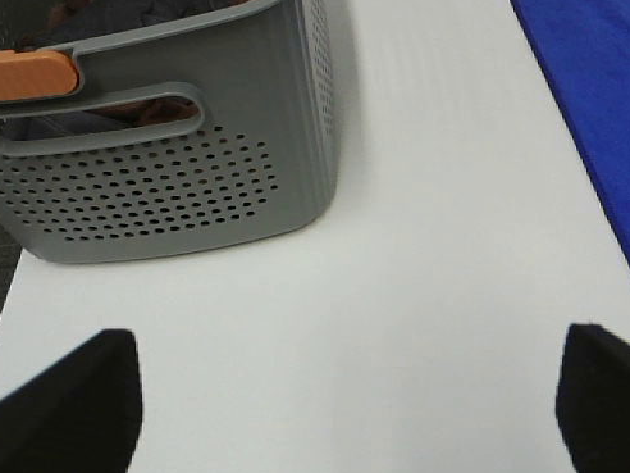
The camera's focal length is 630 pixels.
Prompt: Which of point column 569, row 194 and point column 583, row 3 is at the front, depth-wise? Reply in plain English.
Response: Weighing point column 569, row 194 against point column 583, row 3 for camera distance, the nearer is point column 569, row 194.

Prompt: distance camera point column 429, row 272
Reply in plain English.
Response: The camera sees point column 429, row 272 at a depth of 42.2 centimeters.

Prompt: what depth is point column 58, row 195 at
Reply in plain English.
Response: Seen from the camera, point column 58, row 195 lies at a depth of 39.6 centimeters.

